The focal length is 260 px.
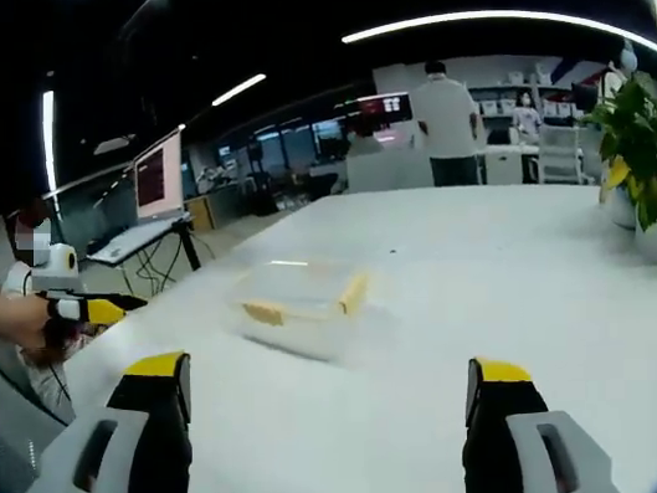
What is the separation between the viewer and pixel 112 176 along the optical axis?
13.071 ft

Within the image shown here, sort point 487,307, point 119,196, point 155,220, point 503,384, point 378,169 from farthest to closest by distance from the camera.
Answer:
point 119,196
point 378,169
point 155,220
point 487,307
point 503,384

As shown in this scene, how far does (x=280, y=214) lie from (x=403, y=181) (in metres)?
3.716

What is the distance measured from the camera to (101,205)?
365.7cm

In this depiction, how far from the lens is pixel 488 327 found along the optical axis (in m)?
0.260

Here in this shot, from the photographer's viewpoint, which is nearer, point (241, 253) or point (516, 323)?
point (516, 323)

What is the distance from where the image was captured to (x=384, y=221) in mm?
701

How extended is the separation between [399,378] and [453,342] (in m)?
0.077

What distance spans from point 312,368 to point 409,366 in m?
0.107

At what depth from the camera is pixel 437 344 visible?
26.3cm

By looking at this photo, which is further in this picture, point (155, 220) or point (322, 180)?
point (322, 180)

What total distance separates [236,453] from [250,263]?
484 mm

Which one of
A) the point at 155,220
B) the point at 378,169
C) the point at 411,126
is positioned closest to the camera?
the point at 155,220

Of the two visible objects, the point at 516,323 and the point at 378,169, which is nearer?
the point at 516,323

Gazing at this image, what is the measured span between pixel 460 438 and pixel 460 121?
2.430 metres

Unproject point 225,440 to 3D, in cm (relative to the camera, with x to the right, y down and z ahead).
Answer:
(-9.8, 18.8, 19.0)

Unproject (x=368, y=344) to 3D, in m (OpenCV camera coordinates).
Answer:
(0.047, 0.115, 0.293)

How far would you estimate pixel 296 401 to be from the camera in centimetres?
23.2

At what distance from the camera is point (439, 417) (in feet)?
0.587

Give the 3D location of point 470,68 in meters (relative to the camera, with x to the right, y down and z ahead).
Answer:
(2.693, -3.337, 3.610)

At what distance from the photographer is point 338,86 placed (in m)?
4.694

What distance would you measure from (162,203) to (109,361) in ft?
1.645

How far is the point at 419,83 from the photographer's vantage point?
14.181 feet
